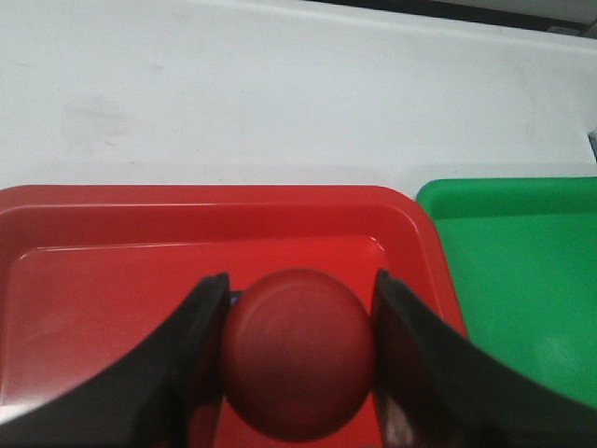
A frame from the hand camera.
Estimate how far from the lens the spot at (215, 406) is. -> approx. 9.9cm
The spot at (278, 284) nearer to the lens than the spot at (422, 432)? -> no
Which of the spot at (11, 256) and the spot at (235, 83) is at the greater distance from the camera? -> the spot at (235, 83)
